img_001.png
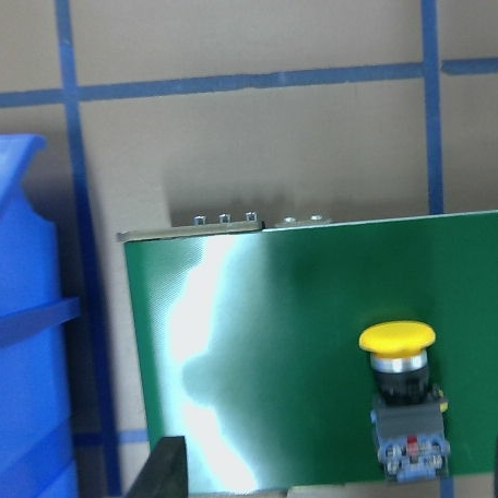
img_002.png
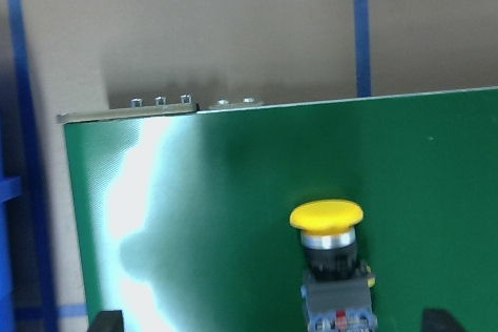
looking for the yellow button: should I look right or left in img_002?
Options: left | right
right
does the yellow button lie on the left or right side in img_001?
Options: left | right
right
